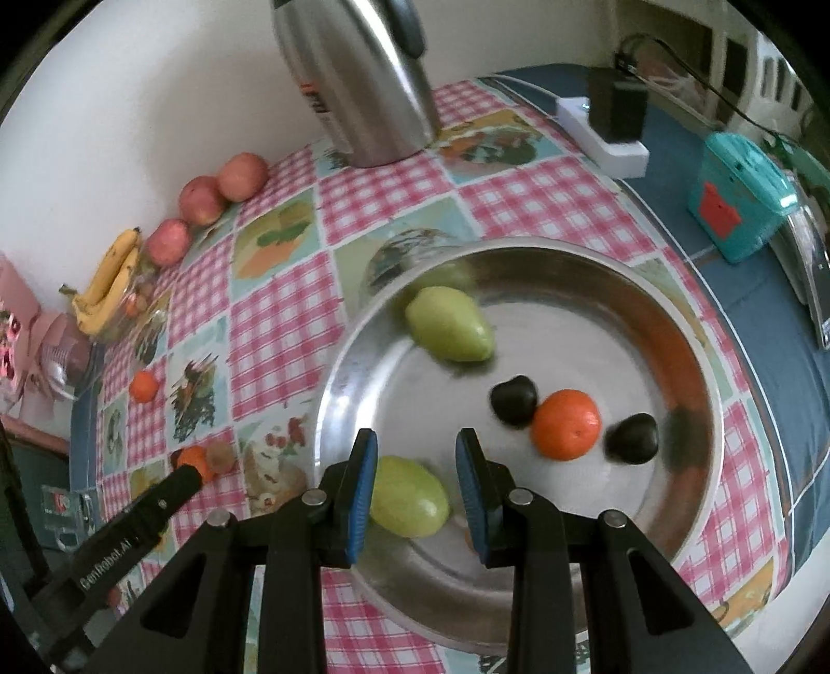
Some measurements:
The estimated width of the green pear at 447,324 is 4.4 centimetres.
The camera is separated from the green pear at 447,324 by 16.6 centimetres.
